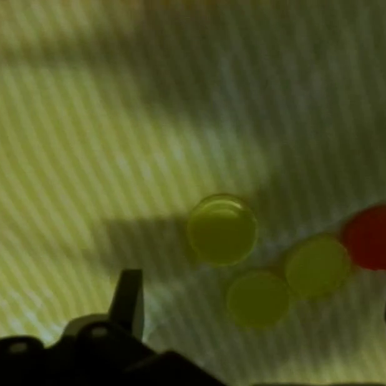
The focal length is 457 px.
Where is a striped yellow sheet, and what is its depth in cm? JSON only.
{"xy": [30, 162], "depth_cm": 20.3}
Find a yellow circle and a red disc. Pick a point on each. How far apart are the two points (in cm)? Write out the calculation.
Yellow circle: pixel (222, 229), depth ≈ 20.5 cm
Red disc: pixel (381, 237), depth ≈ 20.6 cm
Offset in the image plane ≈ 7.1 cm
Depth offset = 20.6 - 20.5 = 0.1 cm
Distance = √(offset in the image plane² + depth offset²) = √(7.1² + 0.1²) = 7.1 cm
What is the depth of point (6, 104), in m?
0.198
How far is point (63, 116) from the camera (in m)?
0.197
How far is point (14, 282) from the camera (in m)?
0.221
